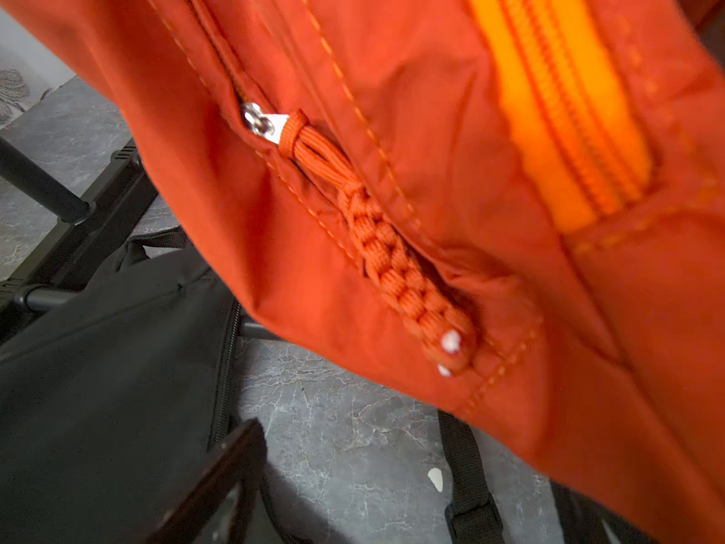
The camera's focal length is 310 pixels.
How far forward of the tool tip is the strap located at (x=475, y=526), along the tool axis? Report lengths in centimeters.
3 cm
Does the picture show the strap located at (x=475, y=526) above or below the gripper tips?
below
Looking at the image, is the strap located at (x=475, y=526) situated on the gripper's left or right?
right
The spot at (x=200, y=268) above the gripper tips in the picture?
yes
